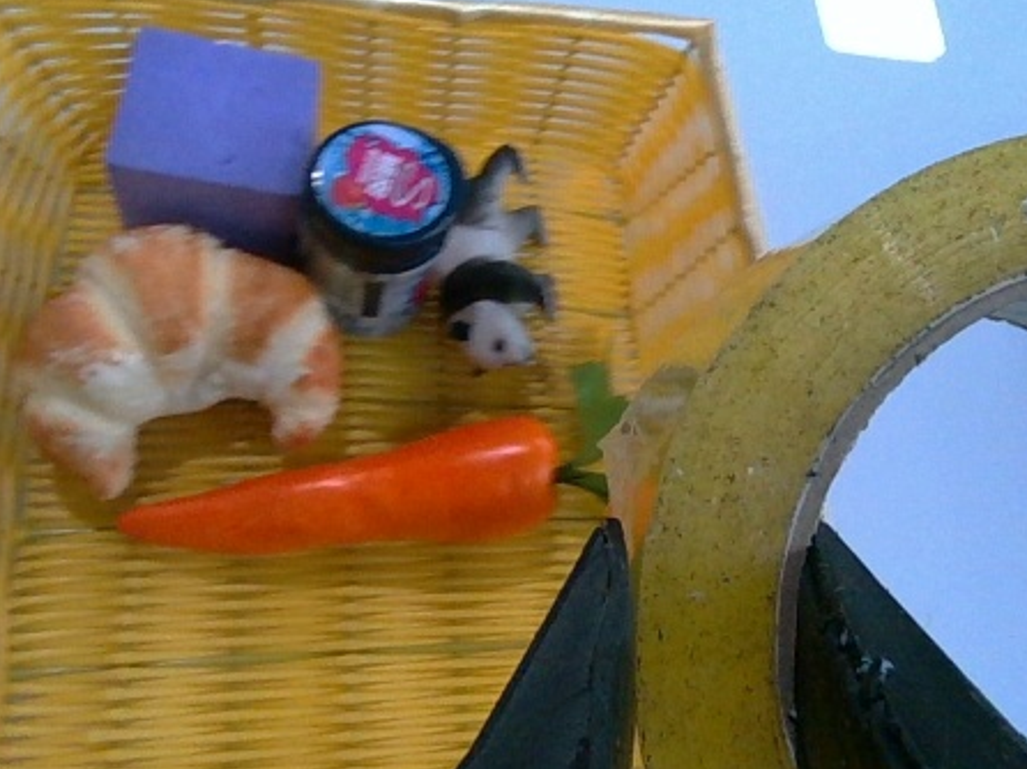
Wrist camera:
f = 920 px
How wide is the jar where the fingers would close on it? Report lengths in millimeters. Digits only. 45
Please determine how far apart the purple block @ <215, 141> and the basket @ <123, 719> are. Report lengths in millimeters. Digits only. 183
